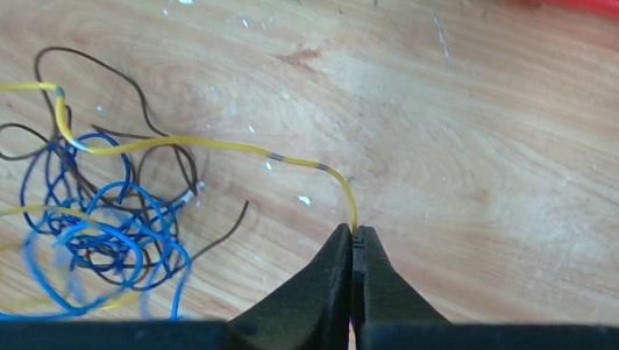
**Need the camera-distance difference: the point at (100, 38) minus the point at (283, 111).
Options: 0.010 metres | 0.040 metres | 0.020 metres**
0.040 metres

**the depth at the point at (523, 255)?
Options: 0.115 metres | 0.216 metres**
0.216 metres

**The point at (446, 312) — depth?
Options: 0.135 metres | 0.229 metres**
0.229 metres

